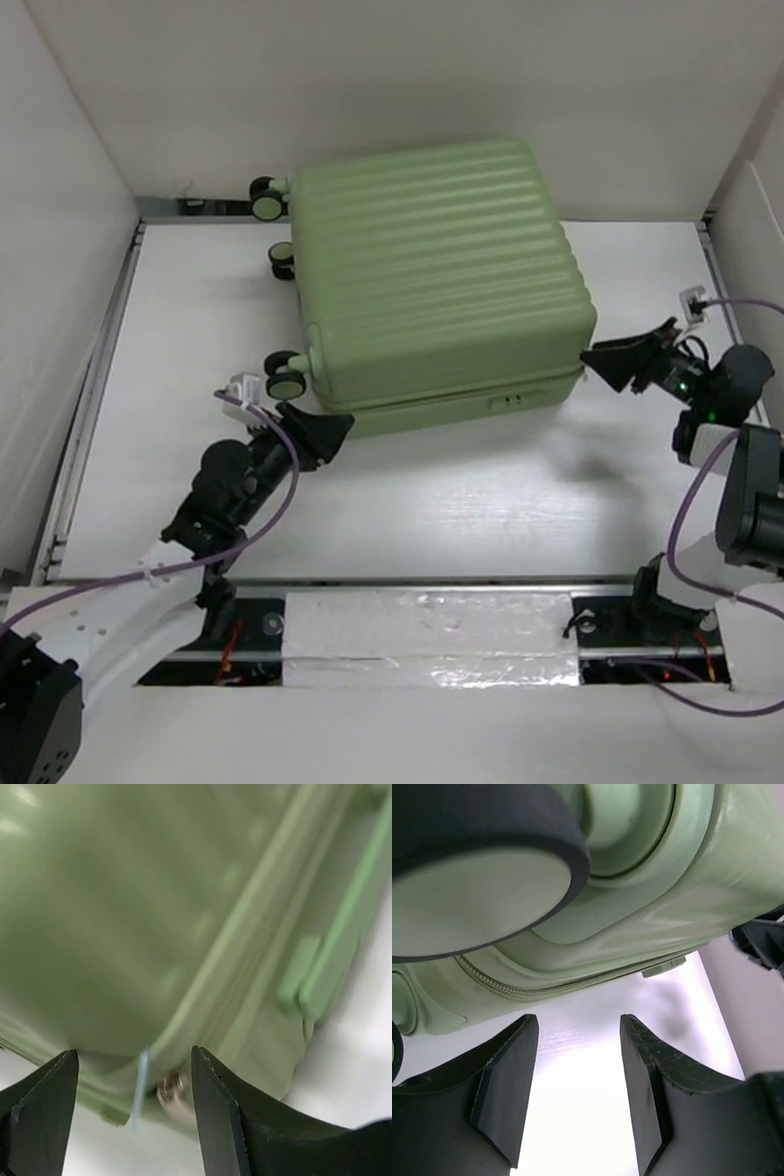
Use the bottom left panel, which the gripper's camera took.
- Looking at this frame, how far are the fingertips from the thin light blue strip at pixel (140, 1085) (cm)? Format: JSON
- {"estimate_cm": 2}
